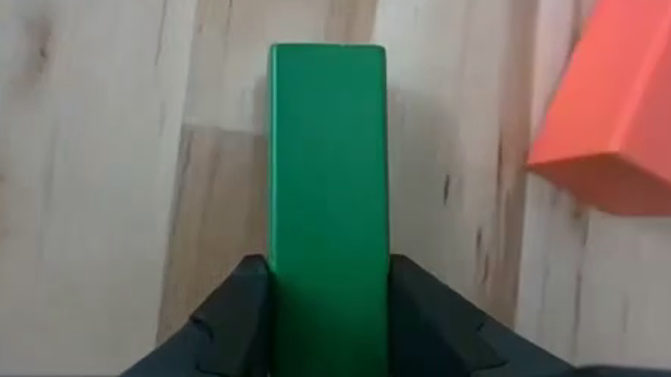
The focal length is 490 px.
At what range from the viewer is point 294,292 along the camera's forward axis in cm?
8.8

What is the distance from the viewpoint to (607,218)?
0.449ft

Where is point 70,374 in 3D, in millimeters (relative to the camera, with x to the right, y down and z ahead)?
(-58, 41, 101)

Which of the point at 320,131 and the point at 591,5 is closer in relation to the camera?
the point at 320,131

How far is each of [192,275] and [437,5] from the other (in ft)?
0.297

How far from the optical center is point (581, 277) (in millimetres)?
134

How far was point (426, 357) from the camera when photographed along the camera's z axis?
75mm

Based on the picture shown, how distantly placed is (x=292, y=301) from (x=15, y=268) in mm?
63

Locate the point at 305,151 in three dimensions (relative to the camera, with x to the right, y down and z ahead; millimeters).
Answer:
(-6, -7, 90)

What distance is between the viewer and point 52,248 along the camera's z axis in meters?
0.102

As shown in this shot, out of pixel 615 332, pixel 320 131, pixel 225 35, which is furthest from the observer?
pixel 615 332

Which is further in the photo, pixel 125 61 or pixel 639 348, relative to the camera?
pixel 639 348

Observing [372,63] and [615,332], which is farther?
[615,332]

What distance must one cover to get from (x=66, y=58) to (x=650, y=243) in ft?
0.506

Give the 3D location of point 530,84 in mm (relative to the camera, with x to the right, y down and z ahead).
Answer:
(50, -27, 134)

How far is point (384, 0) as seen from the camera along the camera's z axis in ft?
0.412

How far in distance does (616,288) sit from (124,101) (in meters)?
0.133

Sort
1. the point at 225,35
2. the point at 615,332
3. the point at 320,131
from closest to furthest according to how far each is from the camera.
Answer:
the point at 320,131 → the point at 225,35 → the point at 615,332

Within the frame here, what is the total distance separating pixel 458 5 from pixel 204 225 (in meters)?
0.085

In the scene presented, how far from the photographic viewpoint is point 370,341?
0.089 metres

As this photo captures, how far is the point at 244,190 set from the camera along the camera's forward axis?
113mm

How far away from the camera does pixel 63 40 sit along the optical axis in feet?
0.346

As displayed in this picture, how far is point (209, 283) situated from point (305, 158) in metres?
0.041
